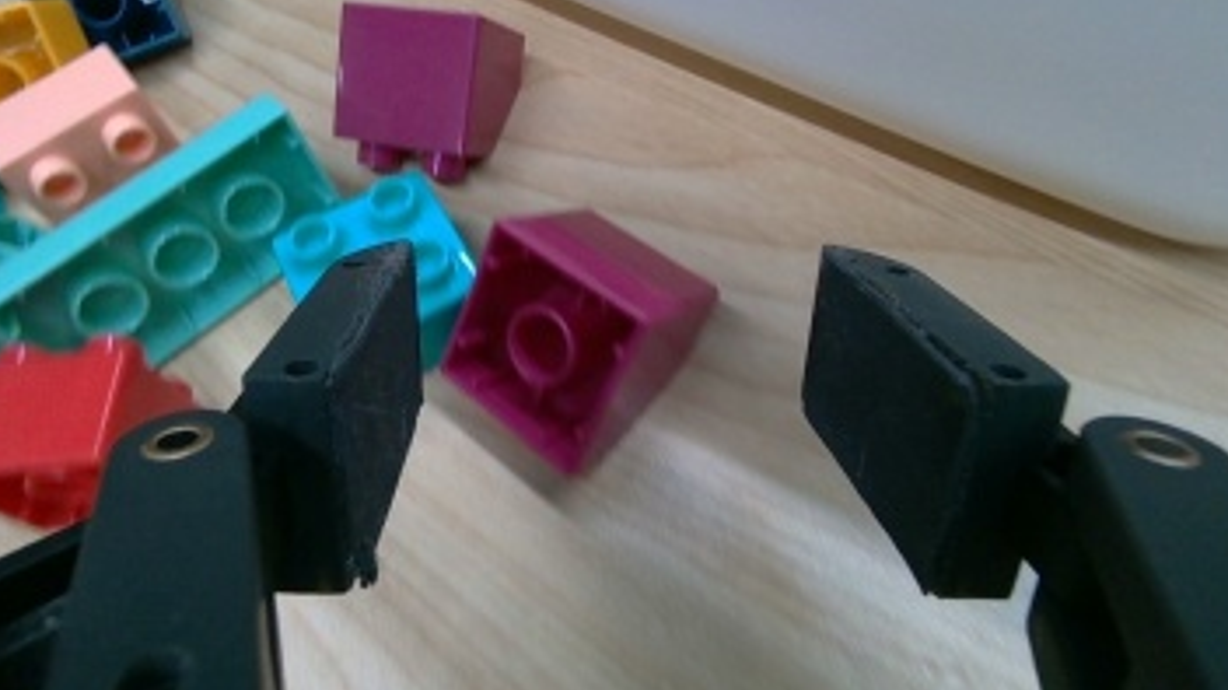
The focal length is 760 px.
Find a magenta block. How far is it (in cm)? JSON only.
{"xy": [425, 61], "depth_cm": 15.7}
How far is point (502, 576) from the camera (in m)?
0.126
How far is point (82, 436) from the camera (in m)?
0.113
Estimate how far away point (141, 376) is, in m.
0.124
